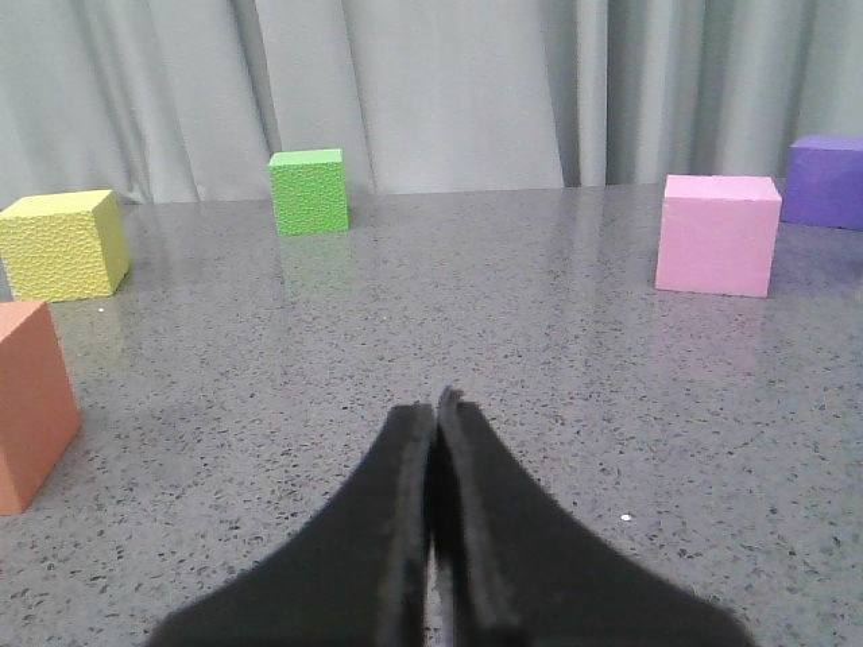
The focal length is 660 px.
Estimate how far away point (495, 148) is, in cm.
67.3
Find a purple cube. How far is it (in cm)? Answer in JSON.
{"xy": [823, 196], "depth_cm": 51.0}
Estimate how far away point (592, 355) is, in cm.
33.9
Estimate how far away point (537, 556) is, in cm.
6.6
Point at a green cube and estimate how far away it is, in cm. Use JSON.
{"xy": [310, 201], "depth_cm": 55.8}
